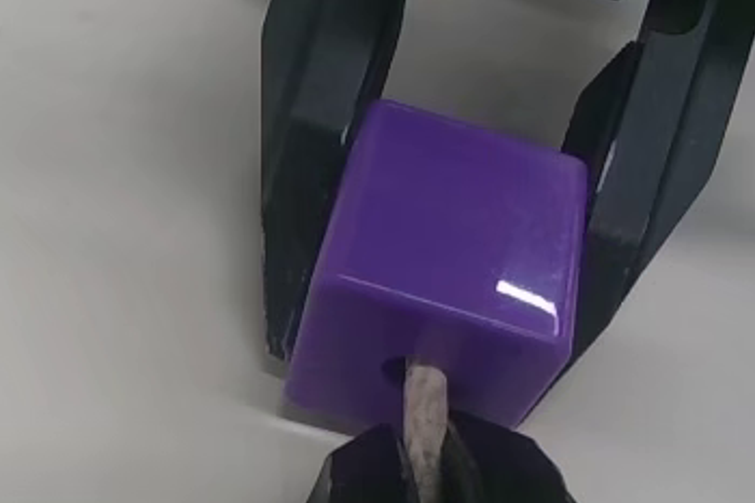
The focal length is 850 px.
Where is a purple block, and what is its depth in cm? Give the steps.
Position in the image: (451, 273)
Endpoints: (321, 250), (575, 325)
Apparent span = sqrt((575 - 321)^2 + (325 - 250)^2) = 265 px
Actual span: about 2.8 cm
Depth = focal length * actual span / apparent span = 850 * 2.8 / 265 = 9.0 cm
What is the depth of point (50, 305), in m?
0.11
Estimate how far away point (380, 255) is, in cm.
9.1
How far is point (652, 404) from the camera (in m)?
0.11
